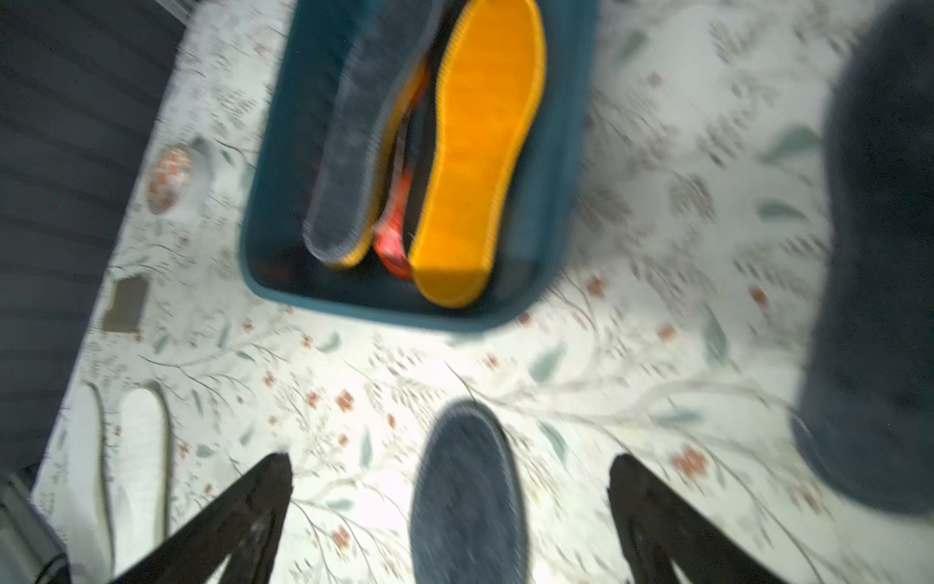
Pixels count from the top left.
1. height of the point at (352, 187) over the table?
1.8 inches.
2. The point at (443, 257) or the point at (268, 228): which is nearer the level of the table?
The point at (443, 257).
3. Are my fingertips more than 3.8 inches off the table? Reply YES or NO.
YES.
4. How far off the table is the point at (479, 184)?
1.2 inches.
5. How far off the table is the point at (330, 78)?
1.2 inches.
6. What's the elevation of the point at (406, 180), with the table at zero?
1.1 inches.
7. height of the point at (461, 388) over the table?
0.0 inches.
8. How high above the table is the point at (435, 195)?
1.4 inches.
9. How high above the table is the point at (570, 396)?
0.0 inches.
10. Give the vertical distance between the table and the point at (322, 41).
1.7 inches.
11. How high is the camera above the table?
9.3 inches.
